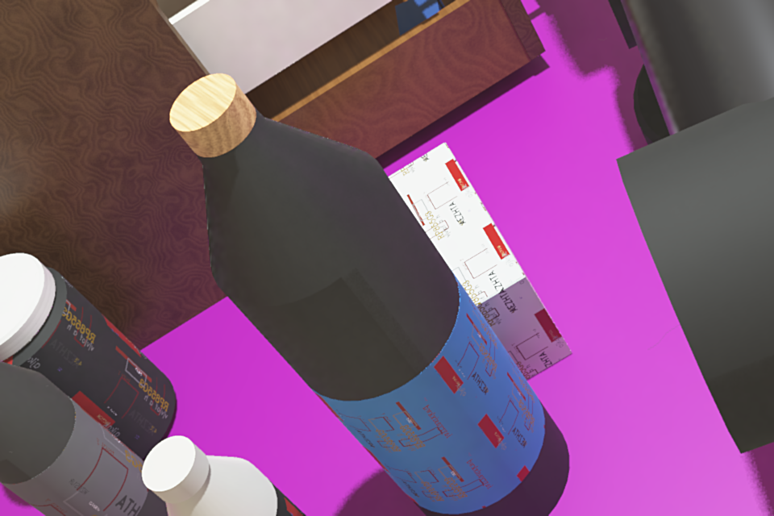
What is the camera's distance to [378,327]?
1.830 ft

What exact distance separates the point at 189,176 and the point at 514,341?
0.25 m

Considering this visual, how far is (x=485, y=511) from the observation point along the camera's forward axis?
2.195ft

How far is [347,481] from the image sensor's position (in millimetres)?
766

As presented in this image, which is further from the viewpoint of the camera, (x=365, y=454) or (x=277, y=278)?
(x=365, y=454)

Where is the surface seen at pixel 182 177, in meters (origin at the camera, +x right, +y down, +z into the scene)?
(-0.131, -0.052, 0.834)

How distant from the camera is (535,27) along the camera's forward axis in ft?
3.08

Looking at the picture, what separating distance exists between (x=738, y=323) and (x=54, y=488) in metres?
0.46

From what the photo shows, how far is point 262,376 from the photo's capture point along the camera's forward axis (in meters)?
0.85

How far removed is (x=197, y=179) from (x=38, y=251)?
0.366ft

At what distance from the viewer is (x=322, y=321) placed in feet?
1.79

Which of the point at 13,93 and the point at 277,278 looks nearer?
the point at 277,278

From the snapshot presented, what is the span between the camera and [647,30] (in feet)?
1.56

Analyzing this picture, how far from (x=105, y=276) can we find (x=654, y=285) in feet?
1.18

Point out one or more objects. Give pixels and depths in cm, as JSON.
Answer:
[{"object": "bottle", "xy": [368, 311], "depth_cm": 55.0}]

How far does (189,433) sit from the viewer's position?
2.776 ft

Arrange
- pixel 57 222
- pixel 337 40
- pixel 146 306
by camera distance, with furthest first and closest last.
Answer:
pixel 337 40 > pixel 146 306 > pixel 57 222

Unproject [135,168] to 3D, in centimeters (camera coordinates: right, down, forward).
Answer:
(-15.9, -5.6, 81.8)
